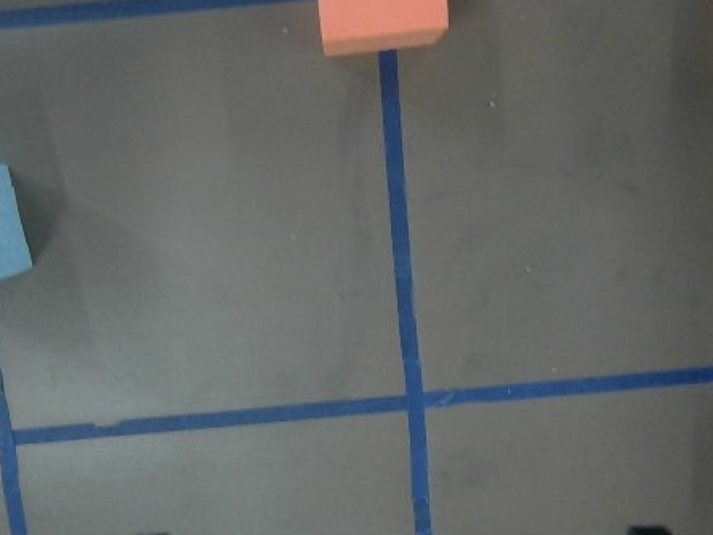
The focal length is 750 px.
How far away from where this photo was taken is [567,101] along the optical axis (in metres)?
0.408

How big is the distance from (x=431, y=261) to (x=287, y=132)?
0.108 metres

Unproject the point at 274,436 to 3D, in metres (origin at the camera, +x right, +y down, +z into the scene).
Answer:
(-0.048, 0.099, 0.435)

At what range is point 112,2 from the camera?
0.395m

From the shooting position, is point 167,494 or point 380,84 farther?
point 167,494

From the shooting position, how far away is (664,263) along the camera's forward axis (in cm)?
42.3

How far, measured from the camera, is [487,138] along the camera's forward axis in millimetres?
410

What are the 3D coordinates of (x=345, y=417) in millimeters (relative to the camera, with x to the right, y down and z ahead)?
(-7, 88, 434)

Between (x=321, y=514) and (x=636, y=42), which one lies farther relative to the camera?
(x=321, y=514)

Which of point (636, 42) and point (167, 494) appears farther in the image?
point (167, 494)

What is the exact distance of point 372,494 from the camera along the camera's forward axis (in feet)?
1.450

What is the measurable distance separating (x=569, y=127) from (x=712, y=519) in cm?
25.1

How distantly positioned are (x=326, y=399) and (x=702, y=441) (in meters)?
0.222

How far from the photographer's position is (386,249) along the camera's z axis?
1.373 ft

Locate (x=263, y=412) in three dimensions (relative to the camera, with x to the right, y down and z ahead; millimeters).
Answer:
(-54, 85, 432)

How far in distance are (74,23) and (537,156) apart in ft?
0.852

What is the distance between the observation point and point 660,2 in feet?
1.315

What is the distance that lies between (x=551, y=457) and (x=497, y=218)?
0.146 metres

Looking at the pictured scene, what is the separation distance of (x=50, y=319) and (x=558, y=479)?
0.310 meters

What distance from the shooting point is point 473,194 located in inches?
16.33

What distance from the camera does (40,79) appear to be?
401mm
